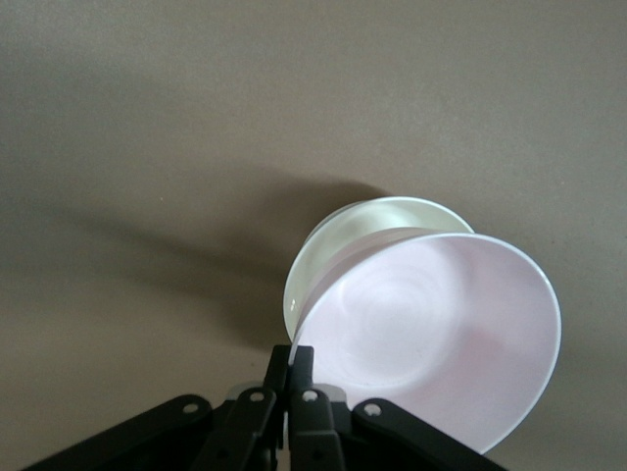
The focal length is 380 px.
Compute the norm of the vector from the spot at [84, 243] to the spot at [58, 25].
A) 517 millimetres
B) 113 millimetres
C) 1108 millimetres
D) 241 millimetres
B)
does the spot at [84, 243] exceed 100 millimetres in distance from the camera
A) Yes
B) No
A)
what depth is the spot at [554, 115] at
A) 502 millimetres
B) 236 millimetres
B)
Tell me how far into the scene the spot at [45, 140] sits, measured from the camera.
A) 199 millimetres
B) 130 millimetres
A)
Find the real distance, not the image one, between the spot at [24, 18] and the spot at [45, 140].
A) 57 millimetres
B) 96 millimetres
A)
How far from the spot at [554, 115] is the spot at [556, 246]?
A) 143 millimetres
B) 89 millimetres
B)
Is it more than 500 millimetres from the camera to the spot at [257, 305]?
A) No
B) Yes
A)
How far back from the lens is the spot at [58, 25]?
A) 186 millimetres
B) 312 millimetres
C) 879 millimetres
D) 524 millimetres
A)
